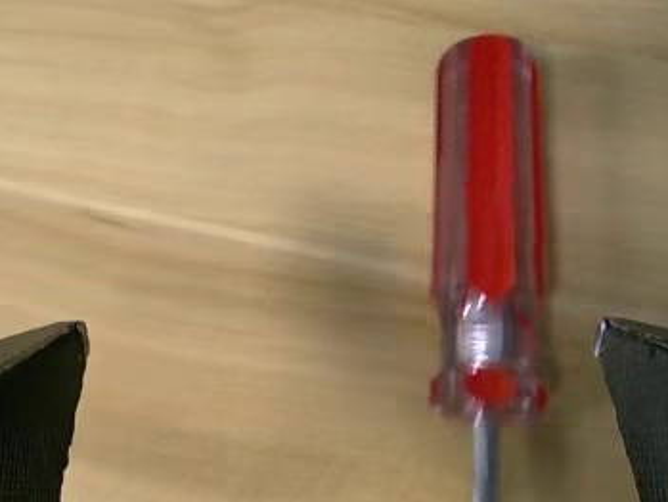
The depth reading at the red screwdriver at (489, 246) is 16.0 cm.
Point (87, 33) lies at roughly 20.5 cm from the camera.
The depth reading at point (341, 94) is 19.0 cm.
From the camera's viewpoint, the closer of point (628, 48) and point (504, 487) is point (504, 487).
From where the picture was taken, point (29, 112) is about 19.8 cm away.
